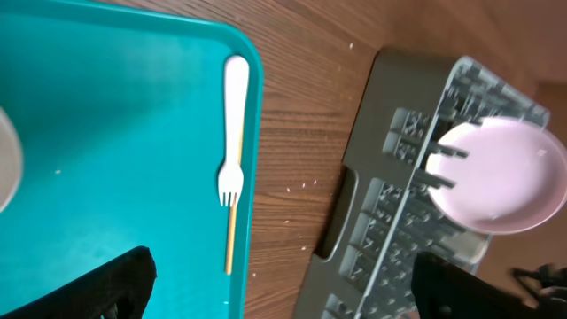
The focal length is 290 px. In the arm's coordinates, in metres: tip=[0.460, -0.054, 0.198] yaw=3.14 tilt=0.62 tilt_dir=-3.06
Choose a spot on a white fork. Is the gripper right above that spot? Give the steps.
White fork: at (236, 69)
Spot straight below the gripper: (146, 122)
Gap right in the image ≈ 0.082 m
Gap up in the image ≈ 0.040 m
Image right, in the arm's axes = (cos(yaw), sin(yaw)) = (cos(3.14), sin(3.14)) = (-1.000, 0.002)
Image up, in the arm's axes = (-sin(yaw), cos(yaw)) = (-0.002, -1.000)
Move = gap right × image right + gap up × image up = 0.082 × (-1.000, 0.002) + 0.040 × (-0.002, -1.000) = (-0.082, -0.040) m
New position = tip + move = (0.460, -0.054) + (-0.082, -0.040) = (0.378, -0.094) m
Length of the move = √((-0.082)² + (-0.040)²) = 0.091 m
Lined up (within 0.02 m)? 0.091 ≥ 0.02, so no
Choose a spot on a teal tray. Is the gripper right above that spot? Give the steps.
Teal tray: at (111, 67)
Spot straight below the gripper: (146, 122)
Gap right in the image ≈ -0.018 m
Gap up in the image ≈ 0.046 m
Image right, in the arm's axes = (cos(yaw), sin(yaw)) = (cos(3.14), sin(3.14)) = (-1.000, 0.002)
Image up, in the arm's axes = (-sin(yaw), cos(yaw)) = (-0.002, -1.000)
Move = gap right × image right + gap up × image up = -0.018 × (-1.000, 0.002) + 0.046 × (-0.002, -1.000) = (0.018, -0.046) m
New position = tip + move = (0.460, -0.054) + (0.018, -0.046) = (0.478, -0.100) m
Length of the move = √(0.018² + (-0.046)²) = 0.049 m
Lined up (within 0.02 m)? 0.049 ≥ 0.02, so no
